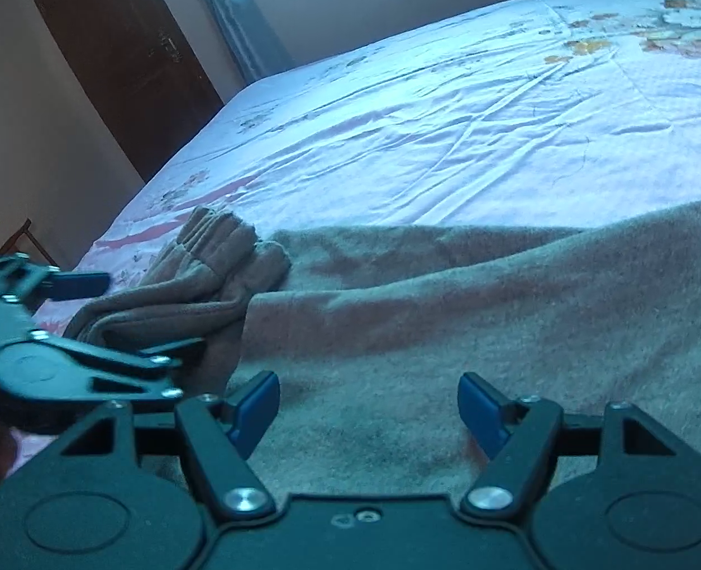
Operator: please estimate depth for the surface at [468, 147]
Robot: 34.0 centimetres.
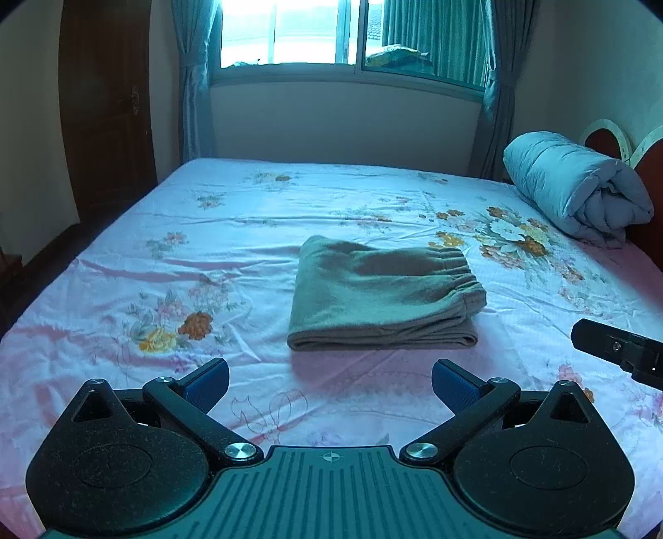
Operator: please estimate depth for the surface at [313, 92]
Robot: 143.4 centimetres.
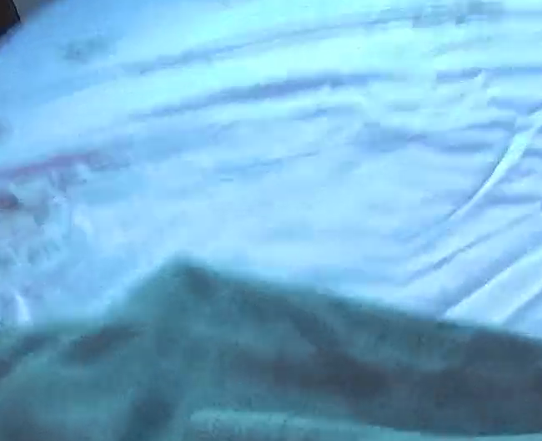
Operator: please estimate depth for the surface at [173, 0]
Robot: 93.7 centimetres.
